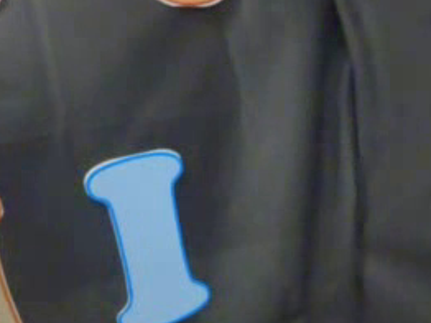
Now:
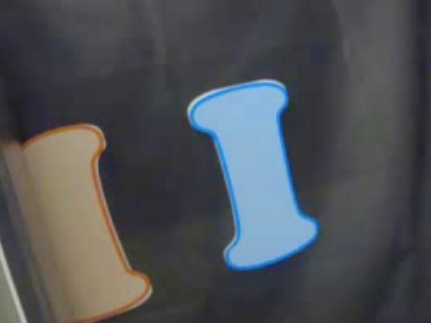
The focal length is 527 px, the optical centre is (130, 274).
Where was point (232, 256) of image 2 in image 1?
[125, 321]
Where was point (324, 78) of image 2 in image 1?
[222, 144]
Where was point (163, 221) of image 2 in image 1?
[58, 287]
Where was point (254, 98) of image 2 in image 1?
[149, 167]
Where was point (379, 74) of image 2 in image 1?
[275, 141]
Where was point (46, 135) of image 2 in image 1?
out of view
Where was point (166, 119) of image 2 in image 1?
[64, 187]
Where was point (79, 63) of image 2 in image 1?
out of view
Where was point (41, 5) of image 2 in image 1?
out of view
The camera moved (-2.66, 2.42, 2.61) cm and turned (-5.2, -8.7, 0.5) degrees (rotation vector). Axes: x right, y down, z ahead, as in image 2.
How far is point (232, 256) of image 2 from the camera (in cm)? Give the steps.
In image 1: (125, 321)
Lens distortion: too large to triangulate
Depth by eye: about 55.4 cm
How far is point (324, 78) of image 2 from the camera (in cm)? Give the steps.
In image 1: (222, 144)
Lens distortion: too large to triangulate
Depth by eye: about 52.3 cm
